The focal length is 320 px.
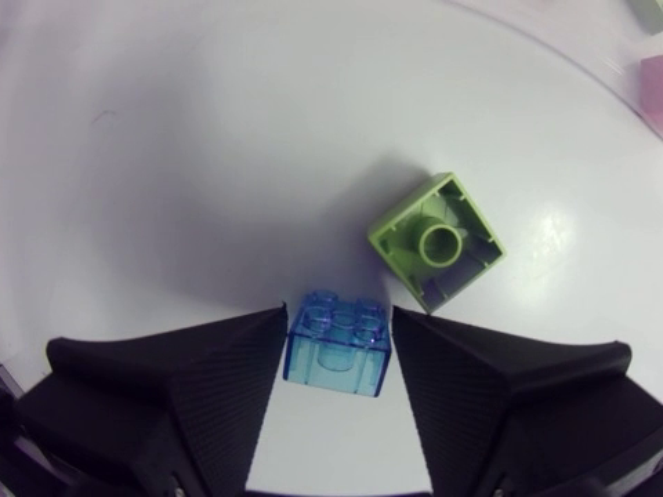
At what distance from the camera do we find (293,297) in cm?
12.1

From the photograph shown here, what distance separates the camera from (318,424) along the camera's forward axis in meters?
0.136

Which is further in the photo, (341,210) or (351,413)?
(351,413)

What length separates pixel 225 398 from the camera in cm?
7.3

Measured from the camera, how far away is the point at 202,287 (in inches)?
4.92

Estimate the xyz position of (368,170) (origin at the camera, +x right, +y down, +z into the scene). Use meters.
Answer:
(0.013, -0.027, 0.108)

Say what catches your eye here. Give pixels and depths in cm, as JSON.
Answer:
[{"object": "translucent blue duplo brick", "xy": [339, 351], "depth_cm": 10.7}, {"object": "light green brick", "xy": [437, 242], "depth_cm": 9.5}]

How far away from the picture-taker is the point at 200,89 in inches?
4.20

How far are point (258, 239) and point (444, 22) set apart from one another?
0.111 metres

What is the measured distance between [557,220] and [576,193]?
0.050ft

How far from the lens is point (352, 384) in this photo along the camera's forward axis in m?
0.110

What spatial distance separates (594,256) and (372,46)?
130mm

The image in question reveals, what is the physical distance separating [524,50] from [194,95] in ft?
0.444

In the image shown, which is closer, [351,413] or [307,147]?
[307,147]

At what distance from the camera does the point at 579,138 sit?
0.309ft

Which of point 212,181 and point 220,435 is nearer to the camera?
point 220,435

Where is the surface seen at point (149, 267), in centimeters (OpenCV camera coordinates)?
(-8.3, 0.9, 12.6)

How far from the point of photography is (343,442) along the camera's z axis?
13.7 cm
